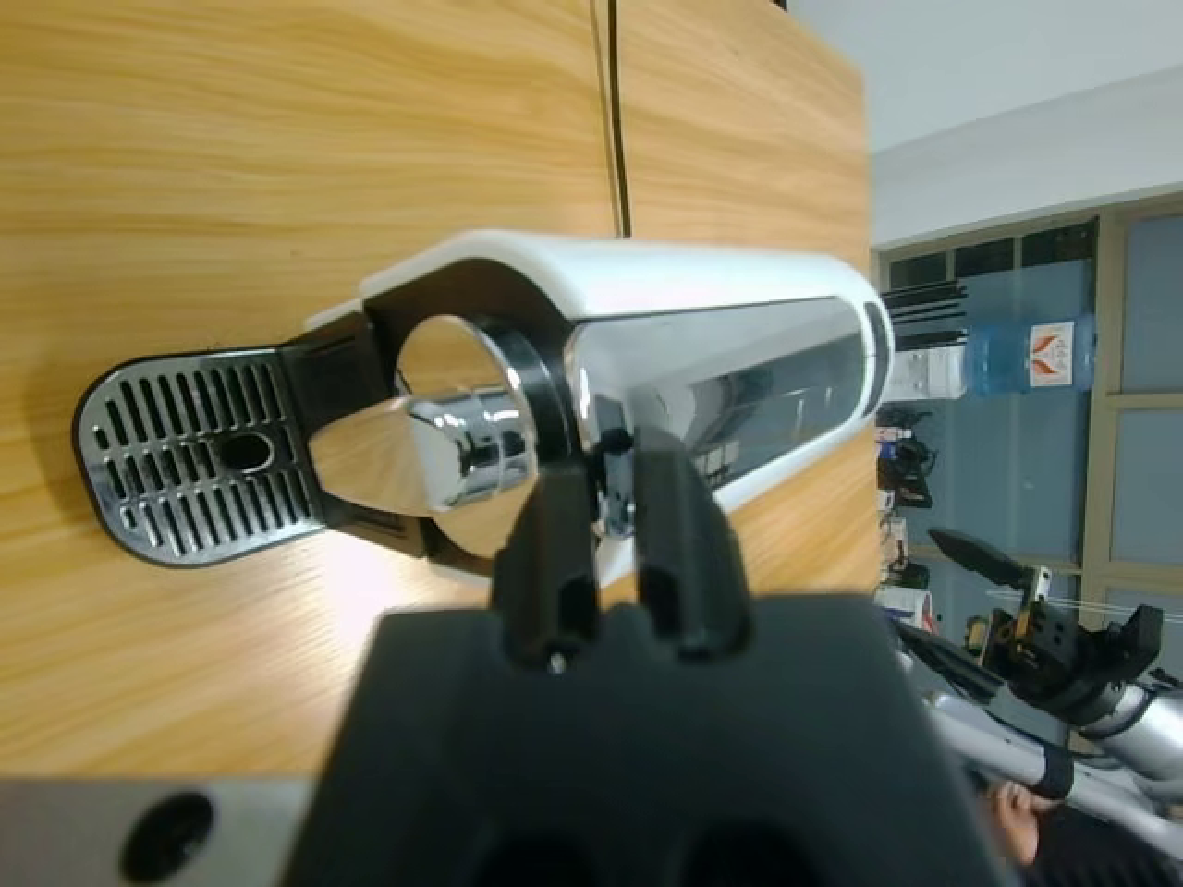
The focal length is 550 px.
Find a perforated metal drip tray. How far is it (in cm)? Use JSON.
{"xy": [187, 442], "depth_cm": 21.8}
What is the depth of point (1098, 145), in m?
1.55
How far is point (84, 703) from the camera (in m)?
0.22
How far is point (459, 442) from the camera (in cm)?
12.8
